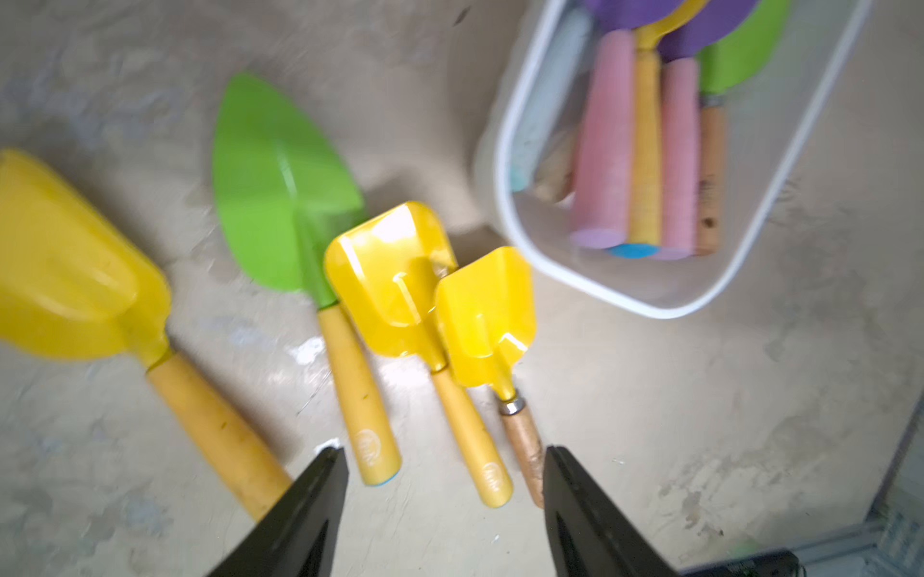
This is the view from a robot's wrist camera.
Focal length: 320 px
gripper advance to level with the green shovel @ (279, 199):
0.10 metres
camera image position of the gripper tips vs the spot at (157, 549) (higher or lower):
Higher
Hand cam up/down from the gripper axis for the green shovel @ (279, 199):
Up
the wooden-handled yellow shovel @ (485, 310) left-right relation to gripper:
Right
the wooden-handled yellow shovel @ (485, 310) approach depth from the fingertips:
0.11 metres
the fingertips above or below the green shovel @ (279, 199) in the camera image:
Below
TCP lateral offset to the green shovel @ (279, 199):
0.08 metres to the left
